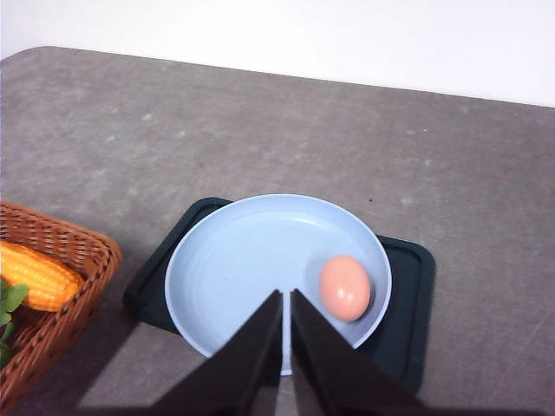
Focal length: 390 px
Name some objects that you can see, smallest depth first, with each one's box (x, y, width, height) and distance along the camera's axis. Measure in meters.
brown wicker basket: [0, 201, 121, 214]; 0.276 m
green leafy vegetable: [0, 280, 29, 87]; 0.323 m
pink egg: [319, 255, 52, 67]; 0.324 m
black tray: [124, 198, 310, 195]; 0.327 m
yellow corn cob: [0, 240, 83, 71]; 0.331 m
light blue plate: [165, 194, 226, 181]; 0.379 m

